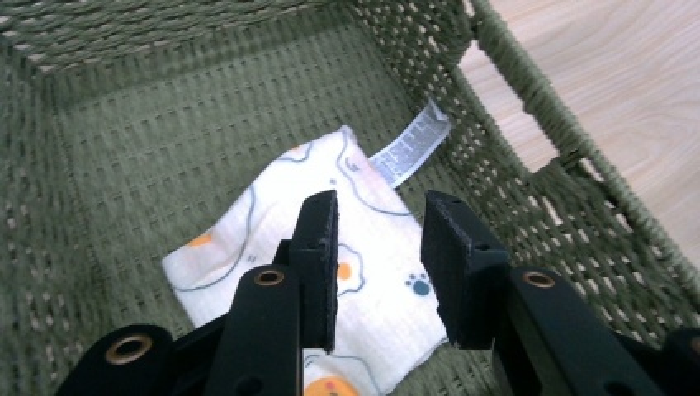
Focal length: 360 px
Between the cloth at [240, 240] and pixel [291, 122], the distance is 4.2 inches.
From where the picture was taken, pixel [388, 37] is about 11.1 inches away.
The cloth at [240, 240] appears at a camera distance of 8.5 inches.
